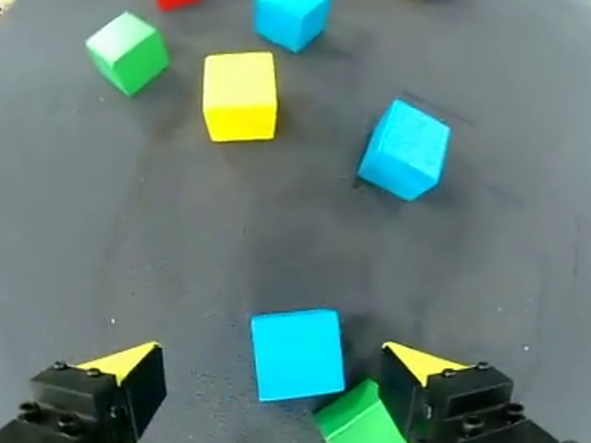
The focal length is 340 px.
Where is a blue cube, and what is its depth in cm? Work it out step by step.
Pixel: (299, 356)
Edges: (254, 359), (341, 350)
Size in the image = sqrt((341 - 254)^2 + (359 - 350)^2) = 87 px
Real size: about 3.0 cm
Depth = focal length * real size / size in the image = 340 * 3.0 / 87 = 11.7 cm
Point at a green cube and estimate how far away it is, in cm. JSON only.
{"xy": [126, 50], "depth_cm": 13.2}
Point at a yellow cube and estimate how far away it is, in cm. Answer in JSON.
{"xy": [239, 81], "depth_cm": 13.0}
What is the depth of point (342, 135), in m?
0.161
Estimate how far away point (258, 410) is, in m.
0.130
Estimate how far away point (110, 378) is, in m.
0.076
